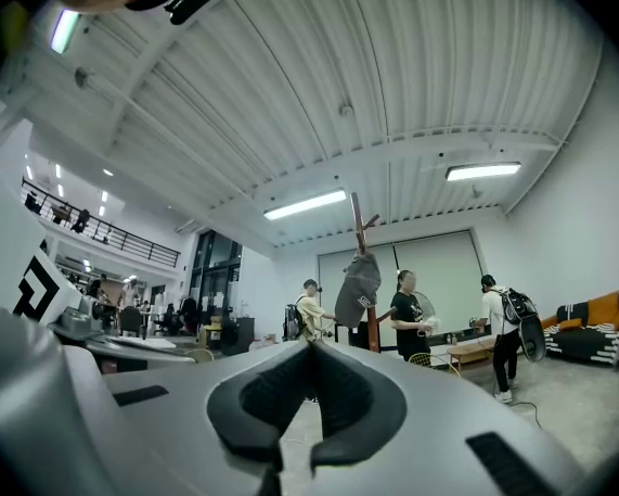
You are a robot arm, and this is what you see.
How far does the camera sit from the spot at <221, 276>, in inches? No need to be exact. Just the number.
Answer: 261
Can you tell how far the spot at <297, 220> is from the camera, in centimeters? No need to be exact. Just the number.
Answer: 366
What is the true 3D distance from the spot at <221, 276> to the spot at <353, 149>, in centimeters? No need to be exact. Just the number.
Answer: 691
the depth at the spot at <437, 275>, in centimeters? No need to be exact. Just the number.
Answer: 327
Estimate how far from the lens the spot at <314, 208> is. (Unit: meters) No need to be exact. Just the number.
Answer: 3.26
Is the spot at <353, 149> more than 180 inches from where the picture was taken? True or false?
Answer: False
